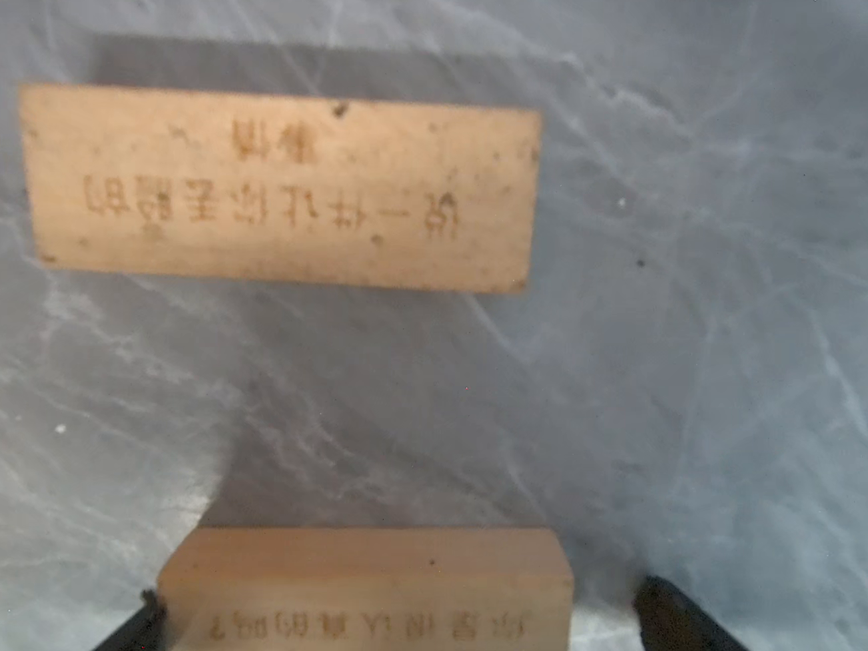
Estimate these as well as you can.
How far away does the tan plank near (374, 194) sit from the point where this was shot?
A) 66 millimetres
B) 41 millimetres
A
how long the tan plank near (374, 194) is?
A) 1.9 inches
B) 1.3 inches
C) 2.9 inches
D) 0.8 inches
C
